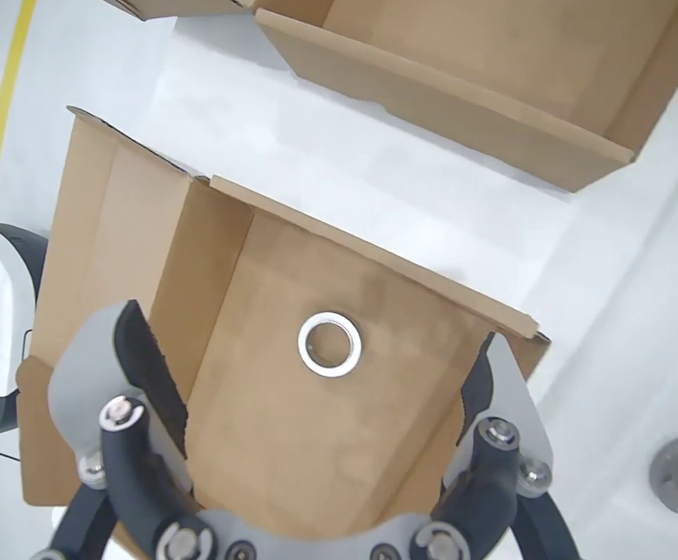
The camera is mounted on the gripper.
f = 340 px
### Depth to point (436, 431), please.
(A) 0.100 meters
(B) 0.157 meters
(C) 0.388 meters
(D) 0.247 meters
D

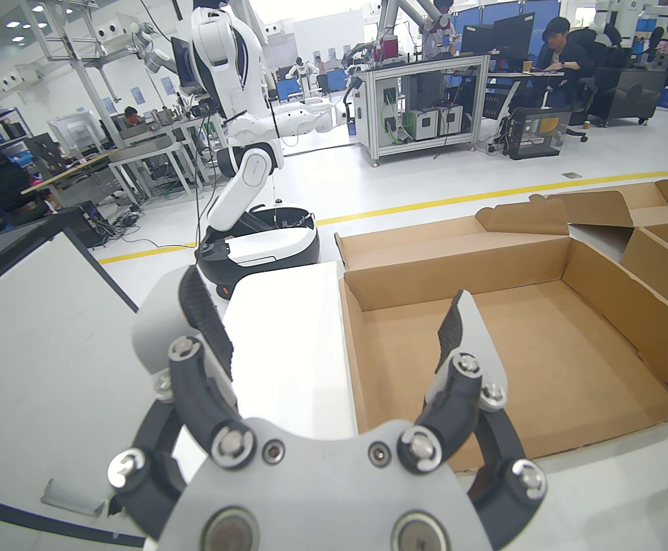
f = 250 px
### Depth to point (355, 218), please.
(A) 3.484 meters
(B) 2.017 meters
B

